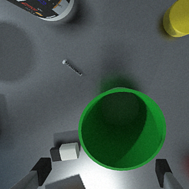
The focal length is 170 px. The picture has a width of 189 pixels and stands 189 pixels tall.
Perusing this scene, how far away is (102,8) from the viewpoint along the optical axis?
8.63 inches

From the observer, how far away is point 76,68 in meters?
0.240

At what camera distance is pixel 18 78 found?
0.254m

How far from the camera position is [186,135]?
0.787ft

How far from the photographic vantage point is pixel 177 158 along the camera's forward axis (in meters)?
0.250

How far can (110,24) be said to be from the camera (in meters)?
0.222

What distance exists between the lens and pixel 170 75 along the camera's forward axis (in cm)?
22.5

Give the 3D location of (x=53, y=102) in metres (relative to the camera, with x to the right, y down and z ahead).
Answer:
(-0.058, 0.012, 0.255)

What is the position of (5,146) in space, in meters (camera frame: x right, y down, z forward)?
(-0.134, 0.080, 0.280)

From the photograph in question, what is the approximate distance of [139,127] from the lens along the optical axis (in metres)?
0.215

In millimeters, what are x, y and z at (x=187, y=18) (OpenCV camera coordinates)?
(108, -89, 181)

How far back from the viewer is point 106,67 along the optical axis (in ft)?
0.769
